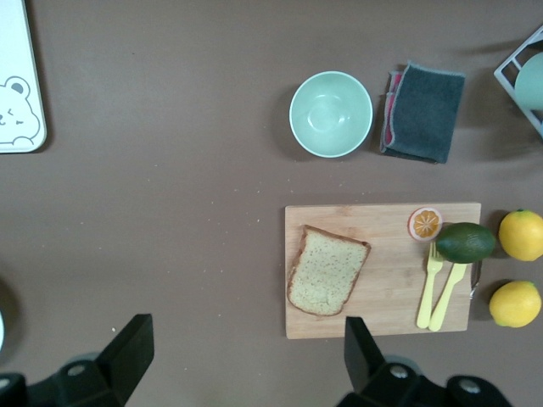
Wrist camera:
In reality, the slice at 328,260 is 10.8 centimetres wide.
The cutting board has a depth from the camera of 56.9 centimetres.
The slice at 328,260 appears at a camera distance of 53.5 centimetres.
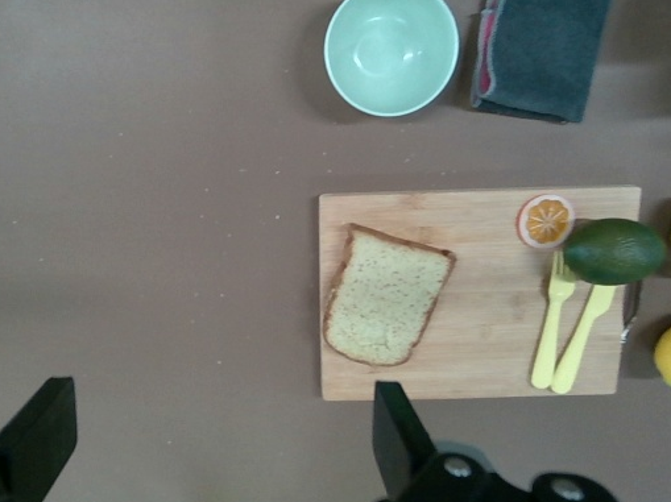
The cutting board has a depth from the camera of 56.1 centimetres.
The slice at 389,278 appears at a camera distance of 53.2 centimetres.
